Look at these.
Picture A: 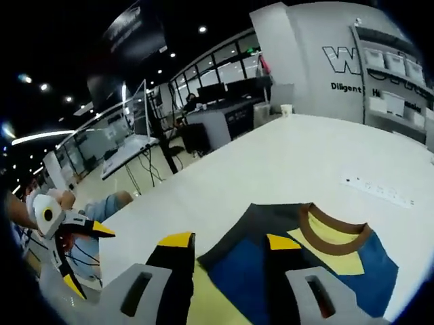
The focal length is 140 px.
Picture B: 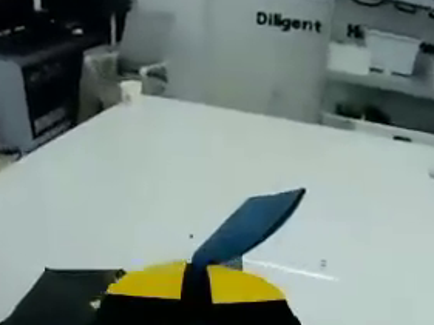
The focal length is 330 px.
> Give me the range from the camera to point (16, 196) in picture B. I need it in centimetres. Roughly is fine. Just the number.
58
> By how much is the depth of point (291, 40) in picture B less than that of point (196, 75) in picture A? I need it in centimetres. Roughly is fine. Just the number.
176
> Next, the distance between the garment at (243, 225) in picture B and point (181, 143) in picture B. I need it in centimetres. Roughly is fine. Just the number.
72
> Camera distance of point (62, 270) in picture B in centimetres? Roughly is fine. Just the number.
44
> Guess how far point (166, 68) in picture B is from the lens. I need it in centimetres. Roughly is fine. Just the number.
222
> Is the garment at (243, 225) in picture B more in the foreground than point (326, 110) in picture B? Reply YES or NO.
YES
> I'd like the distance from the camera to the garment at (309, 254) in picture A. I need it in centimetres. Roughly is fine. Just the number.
16
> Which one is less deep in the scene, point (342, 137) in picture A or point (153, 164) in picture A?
point (342, 137) in picture A
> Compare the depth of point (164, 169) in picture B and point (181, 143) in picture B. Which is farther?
point (181, 143) in picture B
